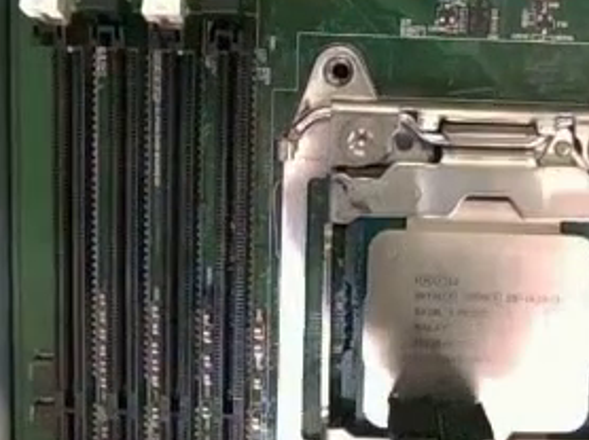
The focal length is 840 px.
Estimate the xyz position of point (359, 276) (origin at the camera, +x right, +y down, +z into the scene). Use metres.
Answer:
(0.013, 0.010, 0.162)

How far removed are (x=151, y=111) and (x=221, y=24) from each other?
2.6cm

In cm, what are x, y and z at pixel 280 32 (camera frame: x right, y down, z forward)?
(-0.3, -3.6, 15.9)

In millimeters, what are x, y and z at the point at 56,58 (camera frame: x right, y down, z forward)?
(-44, -30, 159)

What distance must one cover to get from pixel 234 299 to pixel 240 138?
0.032 metres

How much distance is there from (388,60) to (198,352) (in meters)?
0.069

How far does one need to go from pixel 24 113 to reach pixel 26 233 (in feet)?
0.078

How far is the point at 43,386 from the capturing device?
7.04 inches

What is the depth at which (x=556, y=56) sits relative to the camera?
0.505 ft

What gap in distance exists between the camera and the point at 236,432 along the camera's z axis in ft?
0.578

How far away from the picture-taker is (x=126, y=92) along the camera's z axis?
6.38 inches

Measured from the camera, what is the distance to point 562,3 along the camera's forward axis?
15.2cm

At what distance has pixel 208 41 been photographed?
14.9 cm

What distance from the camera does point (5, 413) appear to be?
0.181m

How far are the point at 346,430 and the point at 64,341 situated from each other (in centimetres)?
5.8

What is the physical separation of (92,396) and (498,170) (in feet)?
0.304

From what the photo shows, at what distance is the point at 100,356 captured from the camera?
17.5 centimetres

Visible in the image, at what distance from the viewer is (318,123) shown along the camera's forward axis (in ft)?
0.520
